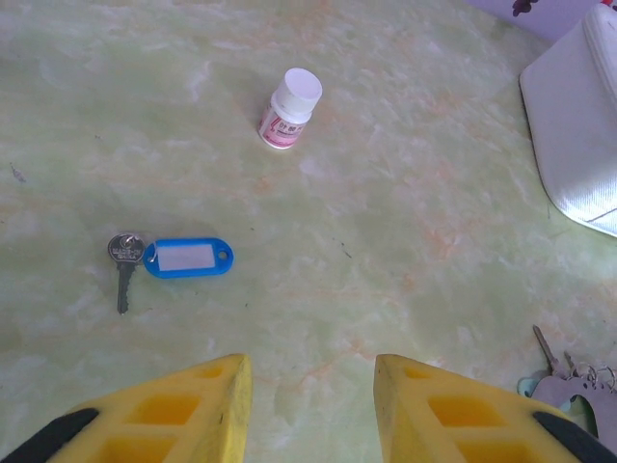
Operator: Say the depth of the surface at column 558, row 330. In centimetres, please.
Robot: Around 31.4 cm.
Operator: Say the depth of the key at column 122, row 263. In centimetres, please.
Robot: Around 19.5 cm.
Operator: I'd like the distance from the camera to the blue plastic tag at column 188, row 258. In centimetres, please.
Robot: Around 20.7 cm.
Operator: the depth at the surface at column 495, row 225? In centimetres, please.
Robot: Around 33.4 cm.
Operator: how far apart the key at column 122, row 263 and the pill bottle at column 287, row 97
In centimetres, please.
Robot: Around 13.3 cm.
